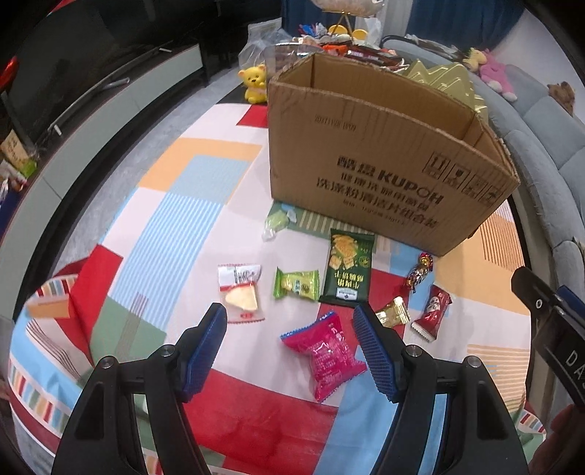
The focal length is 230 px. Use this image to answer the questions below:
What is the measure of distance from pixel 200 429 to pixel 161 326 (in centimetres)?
11.7

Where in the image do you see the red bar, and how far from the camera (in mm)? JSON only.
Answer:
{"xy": [433, 309], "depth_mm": 197}

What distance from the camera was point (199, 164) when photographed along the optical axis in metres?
0.311

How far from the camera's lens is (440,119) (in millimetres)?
208

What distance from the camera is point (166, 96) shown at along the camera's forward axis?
3.311 feet

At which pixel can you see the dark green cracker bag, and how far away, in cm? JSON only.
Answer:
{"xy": [349, 269], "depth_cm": 22.6}

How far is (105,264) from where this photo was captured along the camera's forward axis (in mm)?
233

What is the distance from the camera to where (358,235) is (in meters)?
0.250

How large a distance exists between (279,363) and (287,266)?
101 mm

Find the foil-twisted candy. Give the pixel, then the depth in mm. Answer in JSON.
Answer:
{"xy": [420, 272], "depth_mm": 215}

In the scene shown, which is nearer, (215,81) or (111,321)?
(111,321)

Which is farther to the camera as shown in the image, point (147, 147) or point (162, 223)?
point (147, 147)

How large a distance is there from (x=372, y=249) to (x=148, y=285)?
0.871 feet

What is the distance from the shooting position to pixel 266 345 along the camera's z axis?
201 millimetres

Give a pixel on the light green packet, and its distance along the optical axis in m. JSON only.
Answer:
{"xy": [296, 285], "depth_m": 0.215}

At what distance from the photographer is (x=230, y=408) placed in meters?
0.170

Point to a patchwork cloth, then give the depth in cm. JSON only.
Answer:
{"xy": [175, 205], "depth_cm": 27.6}

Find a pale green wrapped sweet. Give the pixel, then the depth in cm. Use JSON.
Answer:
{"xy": [275, 221], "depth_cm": 25.2}

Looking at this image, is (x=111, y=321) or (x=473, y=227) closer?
(x=473, y=227)

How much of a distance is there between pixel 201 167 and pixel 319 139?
216 mm

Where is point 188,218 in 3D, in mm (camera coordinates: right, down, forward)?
(-129, -38, 266)

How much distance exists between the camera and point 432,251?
23.7cm

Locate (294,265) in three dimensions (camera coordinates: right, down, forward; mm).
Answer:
(5, 18, 239)
